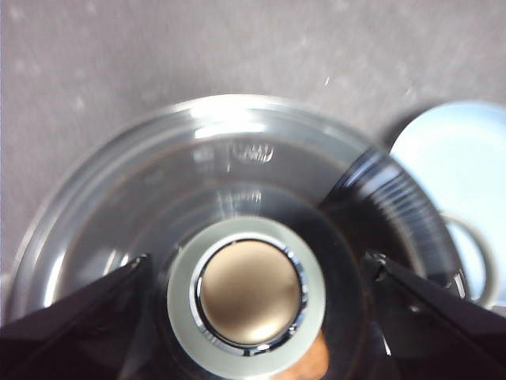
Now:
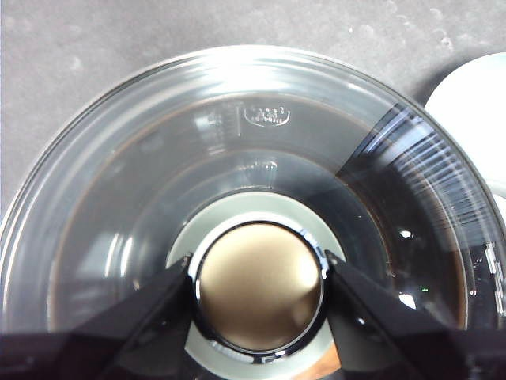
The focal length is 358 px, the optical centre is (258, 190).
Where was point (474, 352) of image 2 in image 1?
on the gripper
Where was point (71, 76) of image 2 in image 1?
[74, 114]
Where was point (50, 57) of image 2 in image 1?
[56, 97]
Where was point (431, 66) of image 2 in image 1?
[397, 113]
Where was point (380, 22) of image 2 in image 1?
[353, 75]
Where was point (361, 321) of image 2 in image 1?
on the gripper
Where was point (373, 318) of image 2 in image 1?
on the gripper
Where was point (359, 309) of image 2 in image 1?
on the gripper
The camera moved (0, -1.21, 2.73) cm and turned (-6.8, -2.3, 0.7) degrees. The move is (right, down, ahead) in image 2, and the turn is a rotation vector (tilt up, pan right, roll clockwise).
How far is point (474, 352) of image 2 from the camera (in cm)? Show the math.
Match in image 1: it moves with the camera, so can't triangulate
Depth by eye ≈ 5.4 cm
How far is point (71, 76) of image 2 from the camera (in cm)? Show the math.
Match in image 1: (74, 114)
Lens distortion: small
Without the rotation = (74, 114) rotated by (6.8, 2.3, -0.7) degrees = (85, 72)
Shift in x = 85 - 71 = 14 px
Pixels from centre = 85 - 258 = -173 px
Depth = (focal length · move right - pixels from centre · move ahead) / shift = (358 · 0 - (-173) · 2.73) / 14 = (0 - (-472.29)) / 14 = 472.29 / 14 = 33.7 cm
